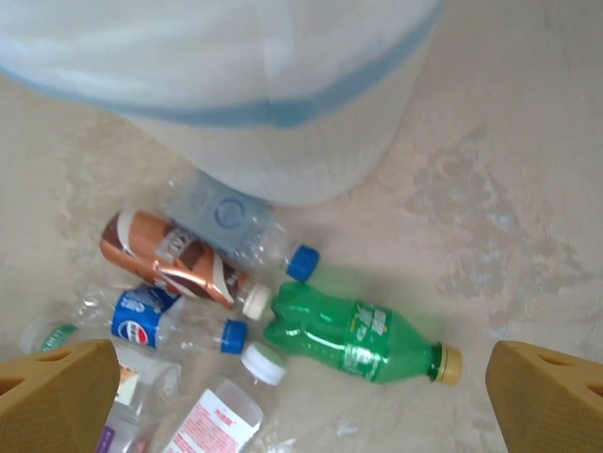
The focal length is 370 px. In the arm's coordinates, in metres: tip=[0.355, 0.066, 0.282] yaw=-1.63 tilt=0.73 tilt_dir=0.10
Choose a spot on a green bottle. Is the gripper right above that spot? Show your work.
Green bottle: at (344, 341)
Where the gripper would land: (340, 332)
Gap right in the picture ≈ 0.002 m
Gap up in the picture ≈ -0.007 m
Picture right, in the arm's axes = (cos(yaw), sin(yaw)) = (cos(-1.63), sin(-1.63)) = (-0.059, -0.998)
Picture up, in the arm's axes = (-sin(yaw), cos(yaw)) = (0.998, -0.059)
Move = gap right × picture right + gap up × picture up = 0.002 × (-0.059, -0.998) + (-0.007) × (0.998, -0.059) = (-0.007, -0.002) m
Target = tip + move = (0.355, 0.066) + (-0.007, -0.002) = (0.348, 0.064) m
Distance to move = √((-0.007)² + (-0.002)²) = 0.007 m
Lined up (within 0.02 m)? 0.007 < 0.02, so yes
